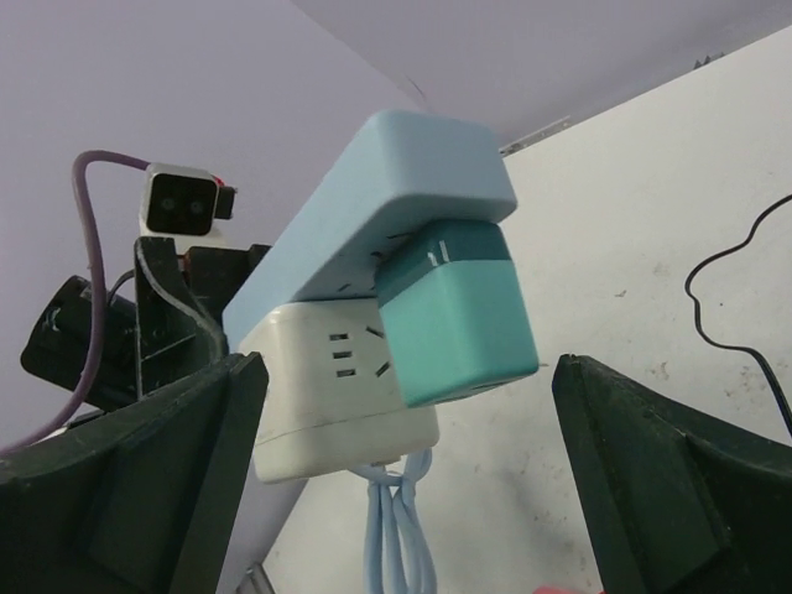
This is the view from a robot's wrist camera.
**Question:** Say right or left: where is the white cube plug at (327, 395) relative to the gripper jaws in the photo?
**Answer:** left

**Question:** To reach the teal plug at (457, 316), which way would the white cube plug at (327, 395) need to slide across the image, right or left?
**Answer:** right

